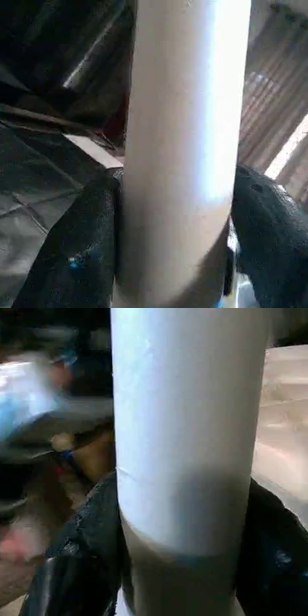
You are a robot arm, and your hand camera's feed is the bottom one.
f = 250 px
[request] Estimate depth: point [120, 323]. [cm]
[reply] 6.4
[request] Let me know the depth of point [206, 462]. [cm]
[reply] 6.4
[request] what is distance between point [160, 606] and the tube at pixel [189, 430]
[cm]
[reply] 5.7
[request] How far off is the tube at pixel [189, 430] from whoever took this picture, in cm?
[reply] 6.2
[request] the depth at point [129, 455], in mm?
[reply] 71
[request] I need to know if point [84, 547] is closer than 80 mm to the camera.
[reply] Yes
